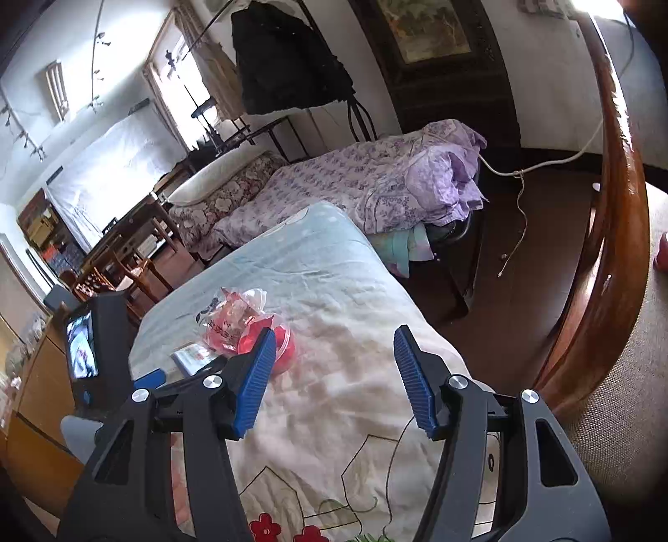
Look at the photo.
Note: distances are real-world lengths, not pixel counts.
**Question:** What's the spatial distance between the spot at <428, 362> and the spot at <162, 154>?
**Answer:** Around 3882 mm.

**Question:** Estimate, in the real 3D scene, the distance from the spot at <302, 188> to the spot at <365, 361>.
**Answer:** Around 1158 mm.

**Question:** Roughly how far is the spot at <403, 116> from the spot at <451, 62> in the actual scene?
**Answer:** Around 382 mm.

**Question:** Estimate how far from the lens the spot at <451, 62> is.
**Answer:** Around 744 mm.

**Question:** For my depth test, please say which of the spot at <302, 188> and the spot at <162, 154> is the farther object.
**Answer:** The spot at <162, 154>.

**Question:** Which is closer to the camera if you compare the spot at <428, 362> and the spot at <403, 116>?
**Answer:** The spot at <428, 362>.

